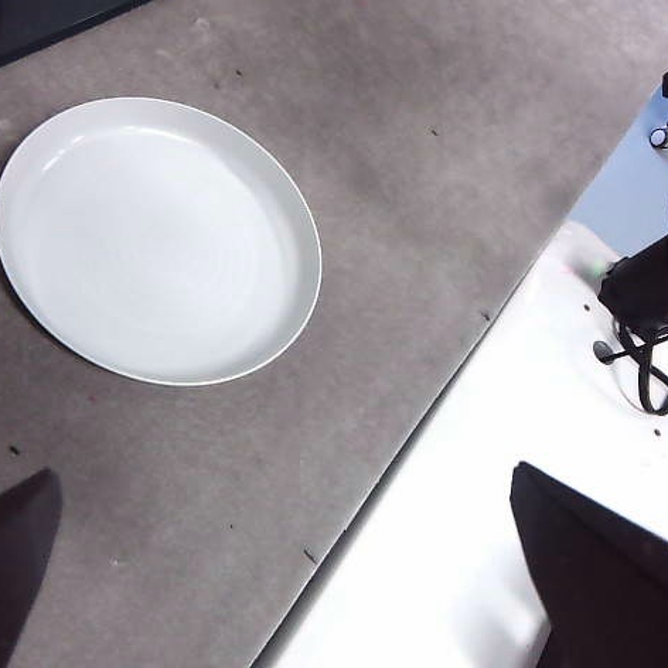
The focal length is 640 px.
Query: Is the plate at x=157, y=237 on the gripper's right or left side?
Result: Left, that's it.
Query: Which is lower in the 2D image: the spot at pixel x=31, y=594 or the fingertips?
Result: In the 2D image, the spot at pixel x=31, y=594 appears lower than the fingertips.
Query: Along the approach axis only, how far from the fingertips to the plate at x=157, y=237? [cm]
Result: About 27.3 cm along the axis.
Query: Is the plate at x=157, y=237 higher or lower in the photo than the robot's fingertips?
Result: In the photo, the plate at x=157, y=237 appears higher than the robot's fingertips.
